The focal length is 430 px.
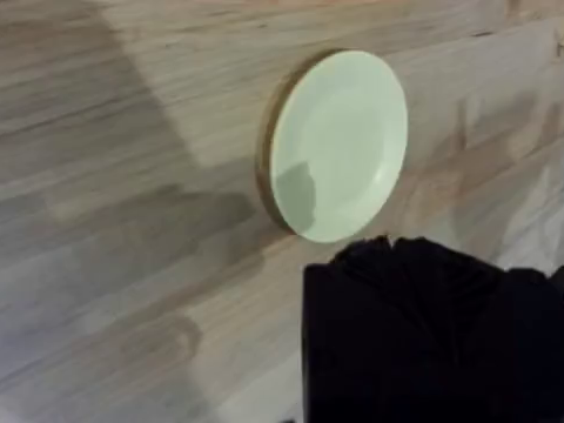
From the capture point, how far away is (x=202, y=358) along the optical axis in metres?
0.243

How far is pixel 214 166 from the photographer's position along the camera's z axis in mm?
211

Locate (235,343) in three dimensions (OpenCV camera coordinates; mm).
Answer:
(-28, 79, 256)

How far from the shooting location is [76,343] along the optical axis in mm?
193

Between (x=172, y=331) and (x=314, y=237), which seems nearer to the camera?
(x=172, y=331)

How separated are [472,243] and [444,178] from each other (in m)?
0.113

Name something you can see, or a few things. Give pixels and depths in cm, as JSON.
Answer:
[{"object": "plate", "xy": [335, 143], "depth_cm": 25.4}]

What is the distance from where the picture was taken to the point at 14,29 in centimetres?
14.7

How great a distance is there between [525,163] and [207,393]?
1.309ft

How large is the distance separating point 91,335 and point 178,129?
0.101 meters

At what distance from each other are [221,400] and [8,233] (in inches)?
6.34

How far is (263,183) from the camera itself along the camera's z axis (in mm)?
234

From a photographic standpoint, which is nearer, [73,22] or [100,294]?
[73,22]

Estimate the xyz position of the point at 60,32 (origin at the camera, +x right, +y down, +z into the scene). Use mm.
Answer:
(-79, -64, 155)

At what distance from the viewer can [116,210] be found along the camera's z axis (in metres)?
0.187

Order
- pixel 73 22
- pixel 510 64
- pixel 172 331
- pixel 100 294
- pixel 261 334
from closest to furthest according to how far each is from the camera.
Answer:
pixel 73 22
pixel 100 294
pixel 172 331
pixel 261 334
pixel 510 64

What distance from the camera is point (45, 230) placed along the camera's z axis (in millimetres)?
171

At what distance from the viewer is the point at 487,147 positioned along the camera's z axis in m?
0.386
